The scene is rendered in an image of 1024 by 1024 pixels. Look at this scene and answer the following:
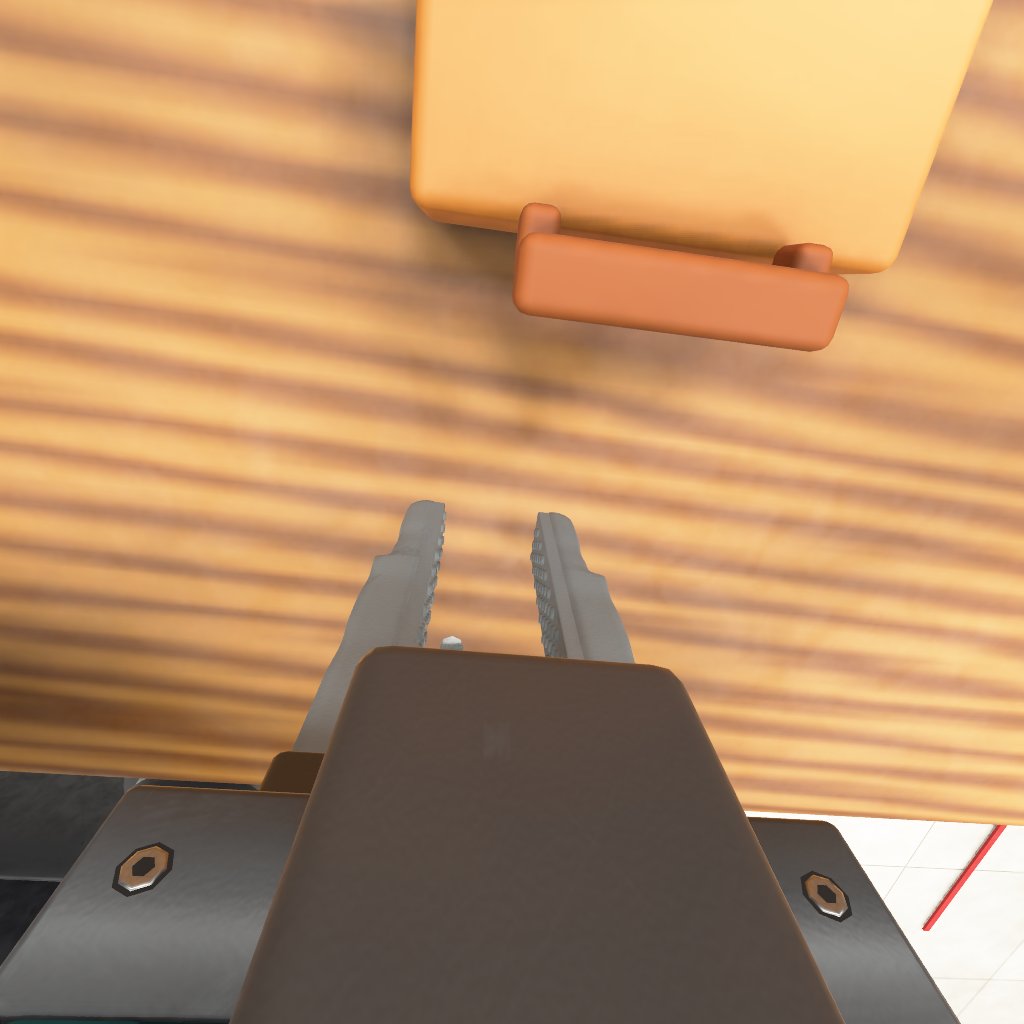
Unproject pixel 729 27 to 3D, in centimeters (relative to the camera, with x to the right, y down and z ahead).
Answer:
(5.2, -11.7, 12.6)

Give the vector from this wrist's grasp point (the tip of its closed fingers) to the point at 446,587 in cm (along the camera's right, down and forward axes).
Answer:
(-2.3, 2.9, 7.3)

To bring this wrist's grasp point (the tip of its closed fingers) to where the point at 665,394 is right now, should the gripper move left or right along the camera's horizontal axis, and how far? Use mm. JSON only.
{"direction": "right", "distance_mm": 69}

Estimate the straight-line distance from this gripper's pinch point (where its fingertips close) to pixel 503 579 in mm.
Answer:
77

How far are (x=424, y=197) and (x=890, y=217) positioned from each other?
0.418ft

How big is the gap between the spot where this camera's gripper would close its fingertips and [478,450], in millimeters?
57

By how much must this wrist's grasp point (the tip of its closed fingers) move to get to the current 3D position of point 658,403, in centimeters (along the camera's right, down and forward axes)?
(6.6, -5.0, 4.2)

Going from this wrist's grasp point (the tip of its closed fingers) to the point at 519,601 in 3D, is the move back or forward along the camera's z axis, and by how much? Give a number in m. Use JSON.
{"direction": "forward", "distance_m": 0.078}

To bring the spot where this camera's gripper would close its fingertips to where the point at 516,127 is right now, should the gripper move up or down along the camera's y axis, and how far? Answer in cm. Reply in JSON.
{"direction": "up", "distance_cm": 10.3}

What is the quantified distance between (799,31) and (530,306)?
0.10 meters

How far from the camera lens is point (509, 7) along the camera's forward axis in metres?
0.12

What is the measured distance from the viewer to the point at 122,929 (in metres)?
0.04

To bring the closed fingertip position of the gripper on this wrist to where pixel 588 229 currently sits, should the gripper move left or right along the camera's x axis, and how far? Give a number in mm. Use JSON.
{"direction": "right", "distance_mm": 28}

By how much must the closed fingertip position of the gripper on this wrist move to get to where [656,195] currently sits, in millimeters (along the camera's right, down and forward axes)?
(46, -91, -29)

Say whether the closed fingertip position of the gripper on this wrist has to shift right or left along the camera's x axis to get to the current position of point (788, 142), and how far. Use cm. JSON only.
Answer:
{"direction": "right", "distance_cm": 7.9}

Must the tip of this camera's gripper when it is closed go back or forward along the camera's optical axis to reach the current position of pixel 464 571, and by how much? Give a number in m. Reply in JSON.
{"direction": "forward", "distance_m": 0.070}

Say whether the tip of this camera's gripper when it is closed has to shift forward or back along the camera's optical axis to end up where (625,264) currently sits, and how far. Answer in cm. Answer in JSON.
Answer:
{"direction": "back", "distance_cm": 4.9}

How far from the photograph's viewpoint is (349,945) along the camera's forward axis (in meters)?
0.03

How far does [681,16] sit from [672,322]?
7.3cm

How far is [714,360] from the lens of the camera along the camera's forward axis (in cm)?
20.4
